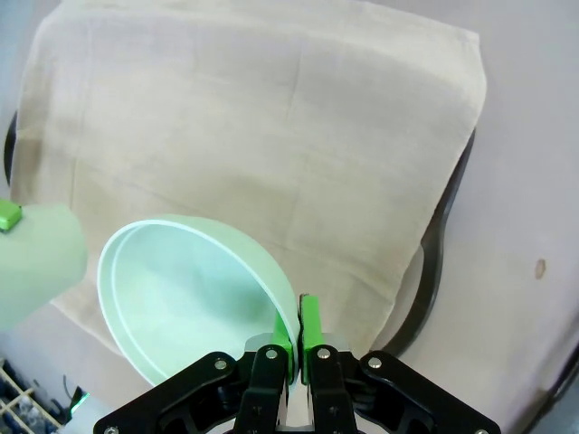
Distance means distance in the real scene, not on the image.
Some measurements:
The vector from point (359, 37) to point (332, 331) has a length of 20.5 centimeters.
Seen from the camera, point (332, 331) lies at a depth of 22.6 centimeters.
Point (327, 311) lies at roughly 22.7 centimeters from the camera.
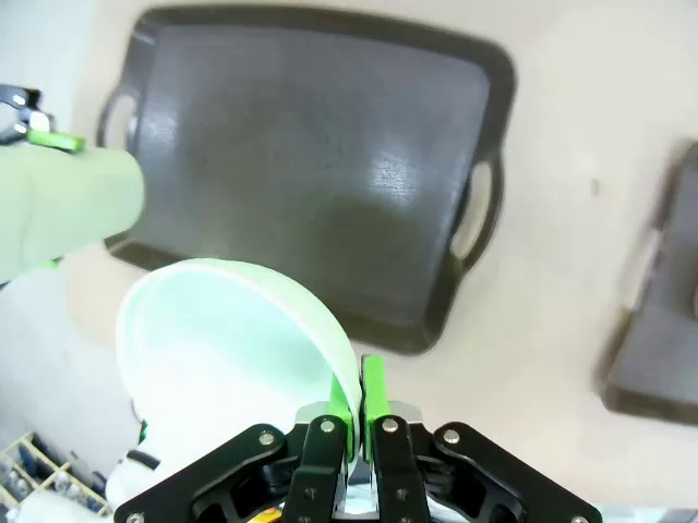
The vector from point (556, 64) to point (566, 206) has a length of 12.8 centimeters.
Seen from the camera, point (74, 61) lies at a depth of 38.0 centimeters.
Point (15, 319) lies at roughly 187.9 centimeters from the camera.
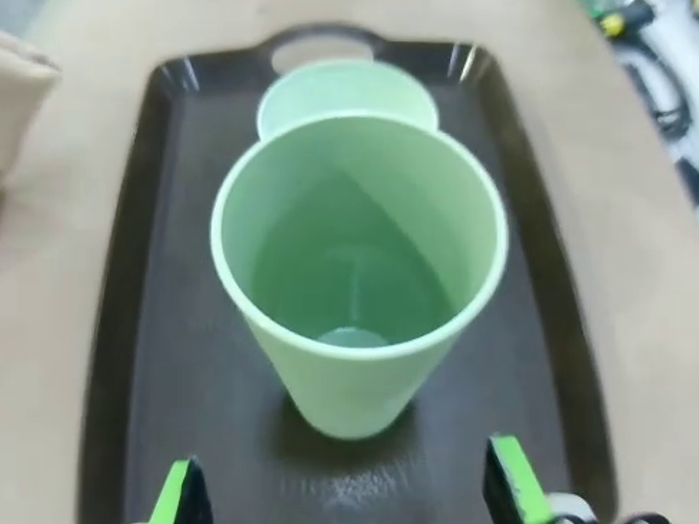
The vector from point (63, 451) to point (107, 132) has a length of 25.8 centimeters.
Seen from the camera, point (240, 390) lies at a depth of 28.4 centimeters.
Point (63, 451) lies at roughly 26.2 centimeters from the camera.
